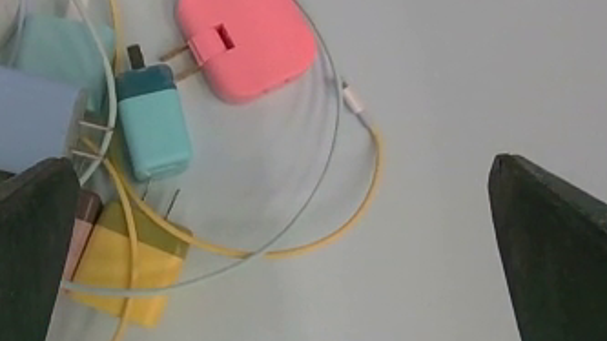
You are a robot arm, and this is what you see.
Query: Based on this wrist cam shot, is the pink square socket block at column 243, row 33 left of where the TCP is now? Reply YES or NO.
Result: YES
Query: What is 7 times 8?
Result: 56
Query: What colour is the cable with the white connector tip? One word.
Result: Yellow
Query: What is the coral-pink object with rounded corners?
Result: It looks like a plug adapter with folding metal prongs.
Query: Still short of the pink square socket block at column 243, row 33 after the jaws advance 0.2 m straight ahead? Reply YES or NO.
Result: NO
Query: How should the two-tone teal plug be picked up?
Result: Grip it gently by the sides of its body, keeping clear of the prongs and nearby cables.
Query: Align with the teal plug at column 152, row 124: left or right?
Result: left
